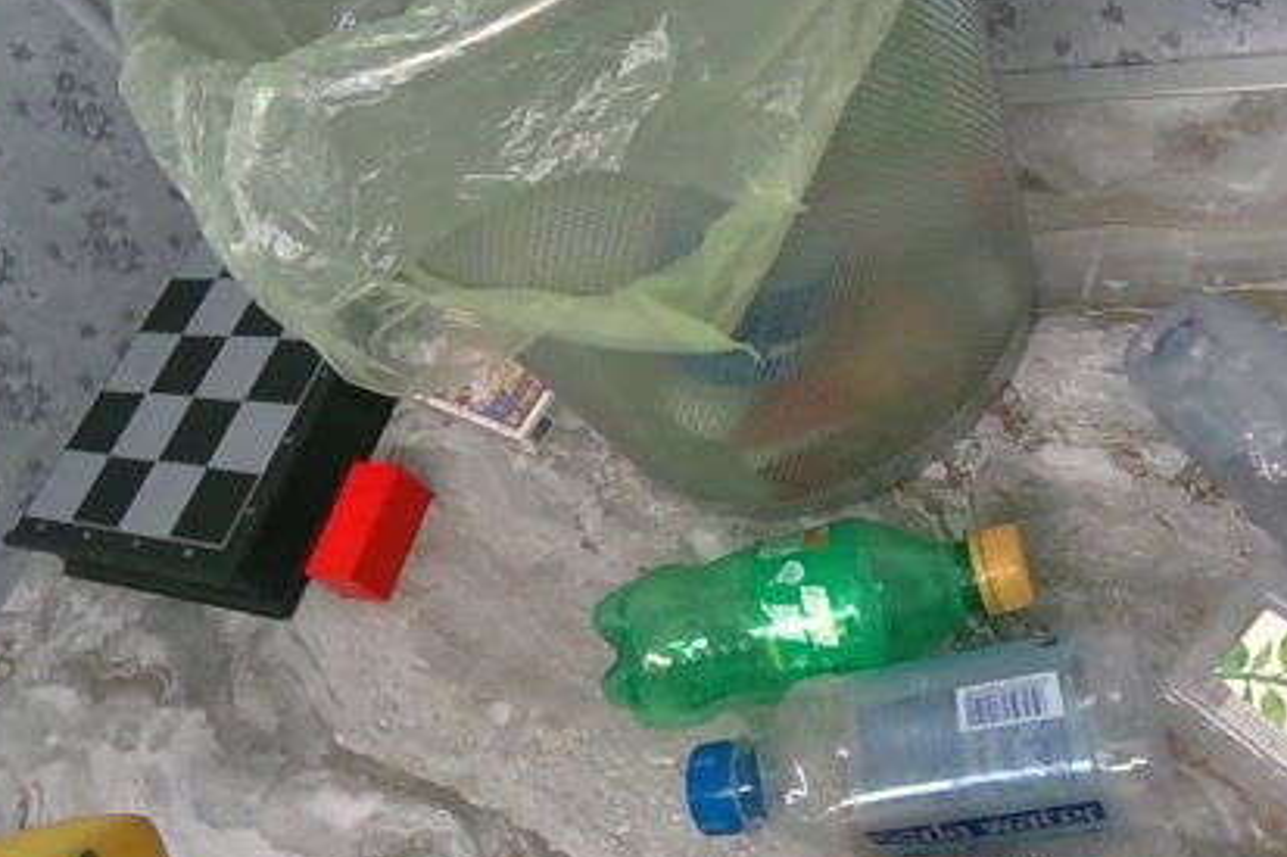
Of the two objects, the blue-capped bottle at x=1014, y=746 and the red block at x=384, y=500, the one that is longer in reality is the blue-capped bottle.
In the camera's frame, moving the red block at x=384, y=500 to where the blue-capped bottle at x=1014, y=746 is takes 0.255 metres to the right, 0.060 metres down and 0.199 metres back.
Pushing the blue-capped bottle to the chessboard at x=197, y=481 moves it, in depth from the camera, farther
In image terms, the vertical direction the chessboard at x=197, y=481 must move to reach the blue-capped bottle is down.
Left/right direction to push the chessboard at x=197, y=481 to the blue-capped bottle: right.
